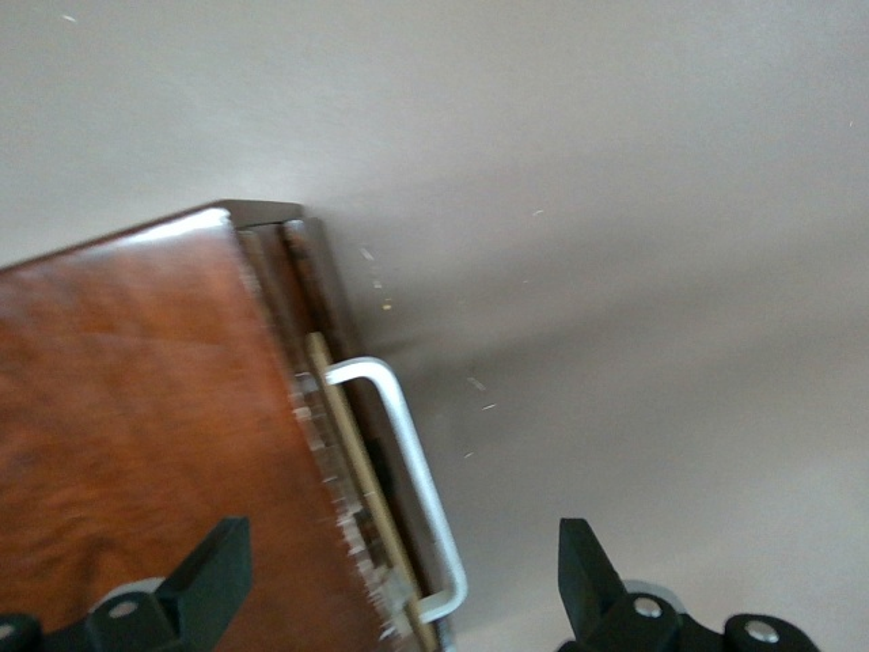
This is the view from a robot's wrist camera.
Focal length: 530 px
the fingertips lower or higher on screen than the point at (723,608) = higher
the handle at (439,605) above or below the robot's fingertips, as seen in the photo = below
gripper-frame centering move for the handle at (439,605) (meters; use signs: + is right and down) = 0.01, 0.11
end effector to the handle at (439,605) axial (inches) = 5
